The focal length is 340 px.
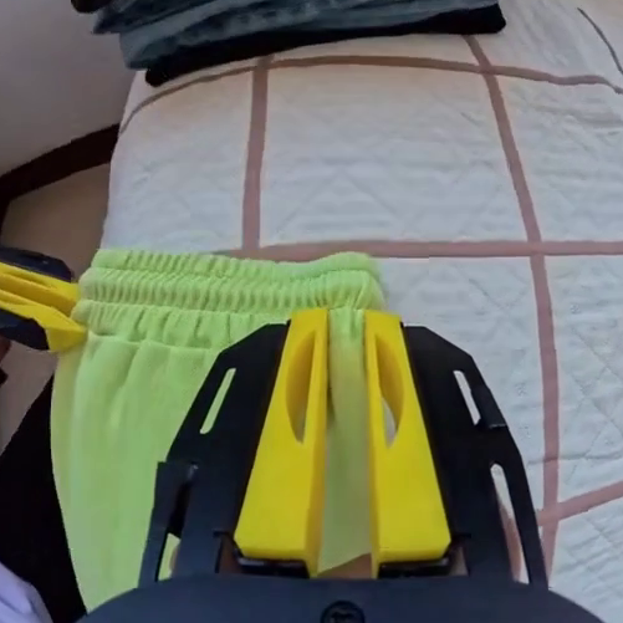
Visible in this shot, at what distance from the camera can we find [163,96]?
285 mm

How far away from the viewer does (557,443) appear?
175 millimetres

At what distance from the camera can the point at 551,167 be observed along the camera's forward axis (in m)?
0.221

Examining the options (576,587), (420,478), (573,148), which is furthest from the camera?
(573,148)

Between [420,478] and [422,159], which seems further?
[422,159]

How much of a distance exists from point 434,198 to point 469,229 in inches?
1.25

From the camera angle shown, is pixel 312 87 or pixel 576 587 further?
pixel 312 87

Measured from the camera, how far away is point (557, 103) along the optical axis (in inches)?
9.21

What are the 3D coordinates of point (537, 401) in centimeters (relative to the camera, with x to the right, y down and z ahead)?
(14.3, 5.3, 18.4)

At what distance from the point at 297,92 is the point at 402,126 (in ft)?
0.289

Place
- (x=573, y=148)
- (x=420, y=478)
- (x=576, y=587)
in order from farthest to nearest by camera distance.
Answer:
(x=573, y=148)
(x=576, y=587)
(x=420, y=478)

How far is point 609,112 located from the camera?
0.226 meters

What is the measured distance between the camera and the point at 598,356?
0.603 ft

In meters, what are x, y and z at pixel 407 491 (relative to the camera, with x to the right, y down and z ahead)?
(0.020, 0.038, 0.065)

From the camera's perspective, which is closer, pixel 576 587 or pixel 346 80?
pixel 576 587

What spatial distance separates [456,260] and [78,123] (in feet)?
4.044

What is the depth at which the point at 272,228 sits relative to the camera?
0.744 ft

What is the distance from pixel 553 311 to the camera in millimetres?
196

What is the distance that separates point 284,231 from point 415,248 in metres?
0.085

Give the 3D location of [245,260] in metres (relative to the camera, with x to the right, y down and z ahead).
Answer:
(-0.042, -0.033, 0.220)

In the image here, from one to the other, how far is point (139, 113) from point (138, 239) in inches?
5.80

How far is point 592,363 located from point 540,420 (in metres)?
0.058

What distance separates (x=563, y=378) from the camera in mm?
184
